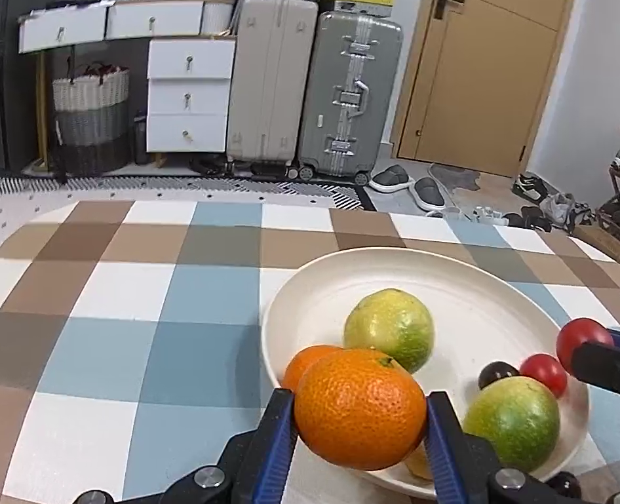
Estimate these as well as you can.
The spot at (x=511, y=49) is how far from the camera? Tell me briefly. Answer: Close to 1.873m.
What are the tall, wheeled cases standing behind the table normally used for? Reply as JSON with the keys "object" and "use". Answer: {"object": "suitcases", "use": "carrying clothes and belongings when travelling"}
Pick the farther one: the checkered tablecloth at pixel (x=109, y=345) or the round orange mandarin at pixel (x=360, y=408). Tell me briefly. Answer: The checkered tablecloth lies farther out.
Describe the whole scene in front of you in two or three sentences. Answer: A table with a brown, blue and white checkered tablecloth holds a round cream plate of fruit, and an orange citrus fruit is between the gripper's fingers. Behind the table are two upright suitcases, white drawers, a woven basket and a wooden door. Several shoes lie on the floor near the door.
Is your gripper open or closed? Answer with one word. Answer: Open
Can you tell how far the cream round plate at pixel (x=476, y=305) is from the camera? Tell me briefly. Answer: The depth is 0.277m.
